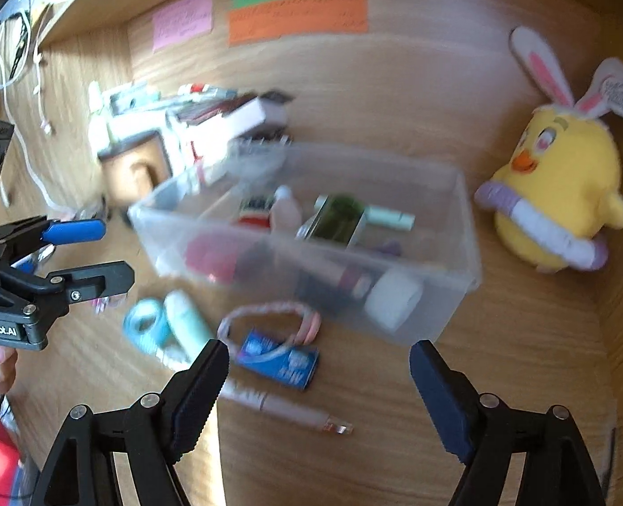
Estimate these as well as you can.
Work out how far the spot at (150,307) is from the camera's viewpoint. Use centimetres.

Approx. 19.6 centimetres

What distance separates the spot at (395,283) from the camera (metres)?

Approx. 0.142 metres

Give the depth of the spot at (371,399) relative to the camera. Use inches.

Approx. 5.9 inches

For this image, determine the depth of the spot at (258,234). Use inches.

Approx. 6.3 inches

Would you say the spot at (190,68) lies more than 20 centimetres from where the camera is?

Yes

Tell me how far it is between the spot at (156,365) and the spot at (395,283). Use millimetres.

Approx. 177 millimetres

